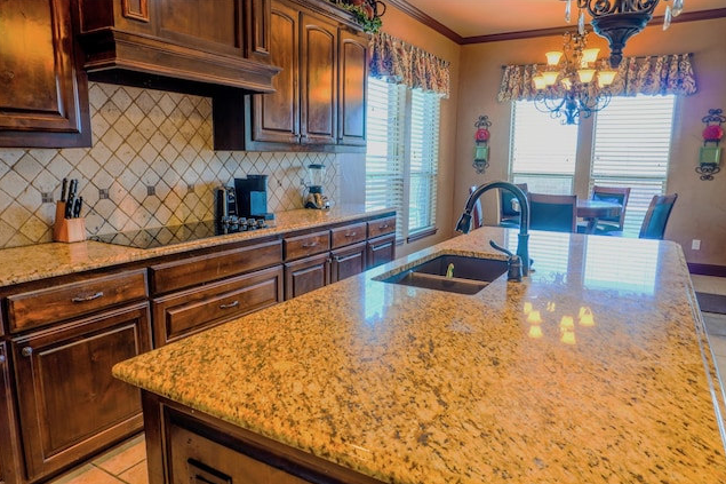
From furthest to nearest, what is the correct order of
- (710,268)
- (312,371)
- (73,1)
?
(710,268) → (73,1) → (312,371)

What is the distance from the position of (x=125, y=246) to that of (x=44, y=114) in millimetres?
644

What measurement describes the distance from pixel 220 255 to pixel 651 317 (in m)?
1.97

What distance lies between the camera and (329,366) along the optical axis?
1045 mm

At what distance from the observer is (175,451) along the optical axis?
3.40 ft

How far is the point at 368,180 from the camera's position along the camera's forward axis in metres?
4.98

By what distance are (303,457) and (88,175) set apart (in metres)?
2.30

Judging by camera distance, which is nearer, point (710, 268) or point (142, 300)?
point (142, 300)

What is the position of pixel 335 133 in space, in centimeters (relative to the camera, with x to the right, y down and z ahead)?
(-21, -81, 378)

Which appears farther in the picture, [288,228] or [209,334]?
[288,228]

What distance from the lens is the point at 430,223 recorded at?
6.36m

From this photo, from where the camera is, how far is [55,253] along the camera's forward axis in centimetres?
218

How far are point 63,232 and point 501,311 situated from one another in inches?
82.5

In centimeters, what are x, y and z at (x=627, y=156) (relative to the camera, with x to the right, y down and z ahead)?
(306, -99, 584)

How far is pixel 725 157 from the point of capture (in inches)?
213

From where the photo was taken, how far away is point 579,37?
4.75 meters

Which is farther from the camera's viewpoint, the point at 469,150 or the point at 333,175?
the point at 469,150

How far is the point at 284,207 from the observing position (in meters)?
3.92

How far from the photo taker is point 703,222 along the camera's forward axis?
5609mm

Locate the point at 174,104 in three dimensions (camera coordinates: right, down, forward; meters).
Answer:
(-1.13, -0.82, 3.02)

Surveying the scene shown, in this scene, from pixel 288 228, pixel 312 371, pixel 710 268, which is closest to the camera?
pixel 312 371

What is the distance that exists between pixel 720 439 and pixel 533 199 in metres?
3.64

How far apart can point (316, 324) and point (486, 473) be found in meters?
0.68
